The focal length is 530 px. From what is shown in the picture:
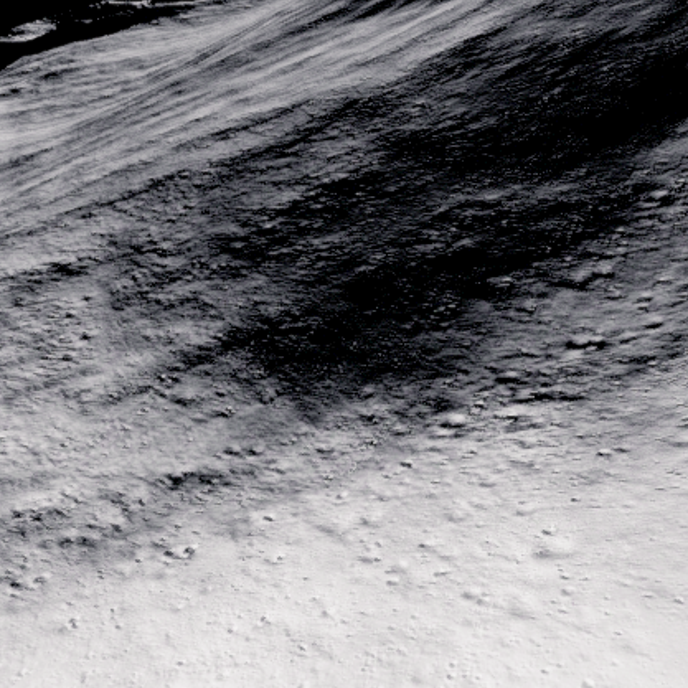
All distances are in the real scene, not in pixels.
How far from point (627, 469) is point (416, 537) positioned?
10.2 metres

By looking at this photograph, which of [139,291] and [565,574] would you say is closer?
[565,574]

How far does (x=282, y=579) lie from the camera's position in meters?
24.7

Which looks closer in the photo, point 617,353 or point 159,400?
point 617,353

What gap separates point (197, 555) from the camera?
2912 centimetres

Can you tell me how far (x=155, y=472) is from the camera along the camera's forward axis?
1412 inches

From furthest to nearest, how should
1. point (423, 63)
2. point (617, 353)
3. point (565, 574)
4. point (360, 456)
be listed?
point (423, 63) > point (360, 456) > point (617, 353) > point (565, 574)

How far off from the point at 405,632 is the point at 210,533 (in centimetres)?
1546

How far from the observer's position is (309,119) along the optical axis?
79618 millimetres

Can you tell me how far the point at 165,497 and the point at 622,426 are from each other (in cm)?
2717

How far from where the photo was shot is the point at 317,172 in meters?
64.8

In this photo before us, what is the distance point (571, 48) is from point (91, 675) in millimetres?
68685

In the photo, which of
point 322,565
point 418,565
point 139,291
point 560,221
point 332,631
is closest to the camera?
point 332,631

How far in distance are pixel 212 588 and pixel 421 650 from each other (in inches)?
504

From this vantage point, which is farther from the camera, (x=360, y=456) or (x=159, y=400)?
(x=159, y=400)

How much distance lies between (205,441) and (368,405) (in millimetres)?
11634

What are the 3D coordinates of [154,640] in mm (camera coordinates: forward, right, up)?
(23863, -8473, -13503)

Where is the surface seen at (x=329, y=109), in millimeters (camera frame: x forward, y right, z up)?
(79800, -1505, 32777)

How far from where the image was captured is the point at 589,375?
2841 cm

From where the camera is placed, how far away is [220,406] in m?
40.3

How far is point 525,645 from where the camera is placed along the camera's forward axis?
15.9m

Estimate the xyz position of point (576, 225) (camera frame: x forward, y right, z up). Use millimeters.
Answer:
(39363, 17813, 8934)

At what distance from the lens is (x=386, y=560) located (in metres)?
23.2
